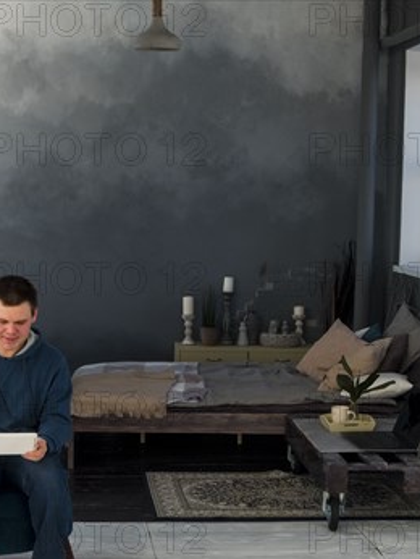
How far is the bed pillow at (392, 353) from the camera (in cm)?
787.5
